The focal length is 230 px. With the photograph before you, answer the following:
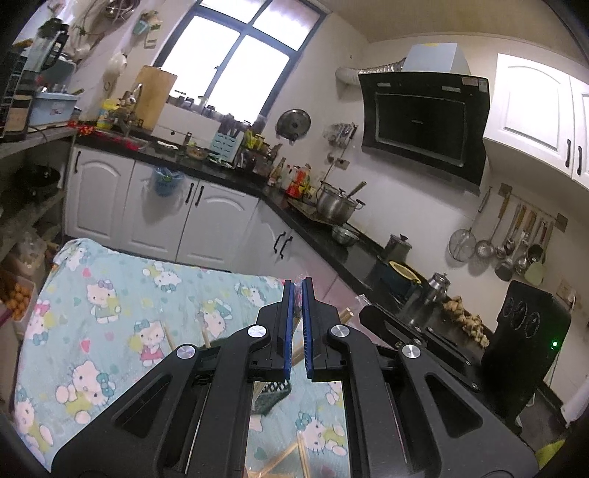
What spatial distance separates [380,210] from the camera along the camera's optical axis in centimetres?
137.2

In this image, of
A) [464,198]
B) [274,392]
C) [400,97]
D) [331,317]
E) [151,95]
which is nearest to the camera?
[331,317]

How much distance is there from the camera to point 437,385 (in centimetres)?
4.6

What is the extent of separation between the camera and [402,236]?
43.08 inches

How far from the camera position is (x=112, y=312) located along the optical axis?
1.137 ft

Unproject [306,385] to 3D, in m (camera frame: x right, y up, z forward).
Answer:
(0.027, -0.344, 0.434)

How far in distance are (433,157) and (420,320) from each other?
866mm

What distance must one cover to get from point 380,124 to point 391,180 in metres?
0.38

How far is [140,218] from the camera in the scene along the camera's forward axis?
1.13 m

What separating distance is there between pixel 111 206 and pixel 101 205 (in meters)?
0.07

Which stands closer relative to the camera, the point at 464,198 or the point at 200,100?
the point at 464,198

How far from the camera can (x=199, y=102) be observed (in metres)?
1.48

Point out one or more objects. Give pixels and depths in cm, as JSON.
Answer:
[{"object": "pale blue cartoon-cat cloth", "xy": [110, 294], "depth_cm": 38.0}]

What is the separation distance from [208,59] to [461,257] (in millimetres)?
2232

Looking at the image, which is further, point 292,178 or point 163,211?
point 292,178

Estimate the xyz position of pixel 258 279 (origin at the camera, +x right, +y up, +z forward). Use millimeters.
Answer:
(-125, -159, 784)

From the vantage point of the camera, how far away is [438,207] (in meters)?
1.05

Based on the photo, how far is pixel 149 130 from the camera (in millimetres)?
1312
